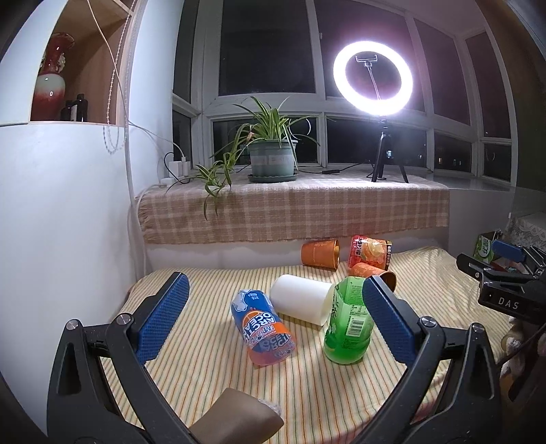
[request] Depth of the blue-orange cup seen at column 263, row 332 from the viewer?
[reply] 23.4 centimetres
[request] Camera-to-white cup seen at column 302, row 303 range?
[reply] 30.1 centimetres
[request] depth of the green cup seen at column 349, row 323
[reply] 20.9 centimetres
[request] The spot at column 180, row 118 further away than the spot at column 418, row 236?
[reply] yes
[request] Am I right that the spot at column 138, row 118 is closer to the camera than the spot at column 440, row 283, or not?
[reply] no
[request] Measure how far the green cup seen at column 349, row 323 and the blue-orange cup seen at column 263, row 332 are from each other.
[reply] 10.4 centimetres
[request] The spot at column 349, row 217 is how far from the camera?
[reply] 50.5 centimetres
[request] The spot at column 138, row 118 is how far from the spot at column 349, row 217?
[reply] 64.1 centimetres
